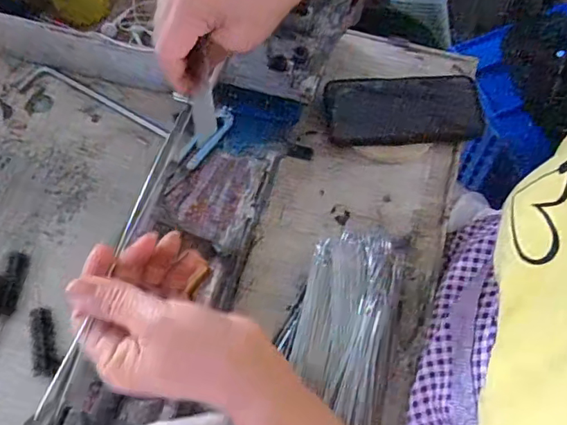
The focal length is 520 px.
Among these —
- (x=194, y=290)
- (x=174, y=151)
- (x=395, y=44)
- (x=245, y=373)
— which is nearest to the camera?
(x=245, y=373)

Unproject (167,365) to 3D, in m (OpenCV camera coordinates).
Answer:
(-0.064, 0.084, 0.293)

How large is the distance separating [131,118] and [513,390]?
45.8cm

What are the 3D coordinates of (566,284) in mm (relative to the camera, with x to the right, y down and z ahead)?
(154, 39, 275)

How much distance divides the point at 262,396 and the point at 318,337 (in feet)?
0.577

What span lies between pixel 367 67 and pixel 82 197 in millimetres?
349

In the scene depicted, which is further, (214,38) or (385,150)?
(385,150)

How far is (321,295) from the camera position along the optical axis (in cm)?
47.5

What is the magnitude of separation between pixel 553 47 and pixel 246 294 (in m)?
0.518

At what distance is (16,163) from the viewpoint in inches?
21.72

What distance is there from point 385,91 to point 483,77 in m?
0.209

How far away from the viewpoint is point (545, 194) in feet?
0.994

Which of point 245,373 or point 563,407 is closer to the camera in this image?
point 563,407

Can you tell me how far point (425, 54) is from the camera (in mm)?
613

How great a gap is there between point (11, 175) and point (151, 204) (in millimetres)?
169

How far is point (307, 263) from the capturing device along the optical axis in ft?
1.646

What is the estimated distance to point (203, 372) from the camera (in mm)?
296

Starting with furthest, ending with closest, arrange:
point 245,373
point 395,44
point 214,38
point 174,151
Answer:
1. point 395,44
2. point 174,151
3. point 214,38
4. point 245,373

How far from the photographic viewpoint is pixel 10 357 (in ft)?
1.541

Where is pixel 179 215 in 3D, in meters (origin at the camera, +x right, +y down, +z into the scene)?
(-0.094, 0.003, 0.480)

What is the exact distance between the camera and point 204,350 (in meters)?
0.300

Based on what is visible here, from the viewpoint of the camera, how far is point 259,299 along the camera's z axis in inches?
19.22

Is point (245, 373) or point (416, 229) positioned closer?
point (245, 373)
